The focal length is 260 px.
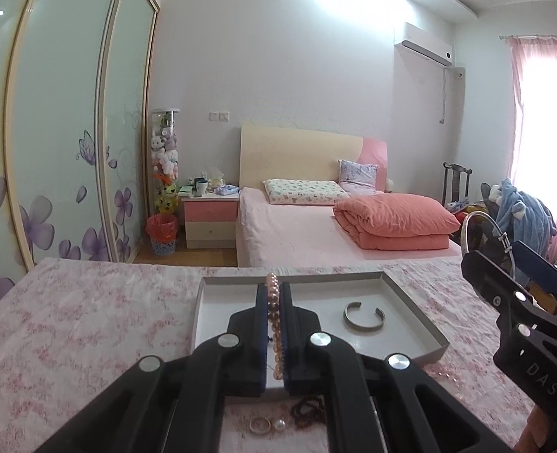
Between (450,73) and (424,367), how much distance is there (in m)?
3.55

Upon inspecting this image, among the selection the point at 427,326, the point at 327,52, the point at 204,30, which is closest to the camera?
the point at 427,326

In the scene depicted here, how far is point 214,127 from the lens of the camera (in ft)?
6.84

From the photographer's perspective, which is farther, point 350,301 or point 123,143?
point 123,143

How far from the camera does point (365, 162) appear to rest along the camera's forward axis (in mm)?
2367

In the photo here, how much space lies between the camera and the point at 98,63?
3.145 feet

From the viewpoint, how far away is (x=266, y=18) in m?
1.78

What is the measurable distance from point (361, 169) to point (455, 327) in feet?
6.95

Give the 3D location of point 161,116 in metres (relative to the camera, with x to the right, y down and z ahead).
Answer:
(-0.978, -0.919, 1.826)

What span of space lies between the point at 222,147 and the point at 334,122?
108.5 centimetres

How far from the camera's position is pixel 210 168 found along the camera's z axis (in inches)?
86.72

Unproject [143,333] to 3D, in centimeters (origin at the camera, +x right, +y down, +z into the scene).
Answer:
(-18.3, 14.6, 28.8)

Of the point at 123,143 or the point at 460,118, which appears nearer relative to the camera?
the point at 123,143

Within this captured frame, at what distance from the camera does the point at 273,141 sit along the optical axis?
216.9cm

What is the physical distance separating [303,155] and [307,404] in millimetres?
2205

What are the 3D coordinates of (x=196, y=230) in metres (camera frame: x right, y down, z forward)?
(-0.675, 0.035, 2.014)

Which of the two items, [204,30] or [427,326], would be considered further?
[204,30]

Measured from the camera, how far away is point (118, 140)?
142.5 cm

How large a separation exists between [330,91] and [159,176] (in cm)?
173.8

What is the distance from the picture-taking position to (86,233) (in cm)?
111.0

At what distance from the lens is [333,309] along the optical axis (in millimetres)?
381

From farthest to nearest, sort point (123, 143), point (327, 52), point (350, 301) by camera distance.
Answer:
point (327, 52) > point (123, 143) > point (350, 301)

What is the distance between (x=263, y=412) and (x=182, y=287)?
0.26m
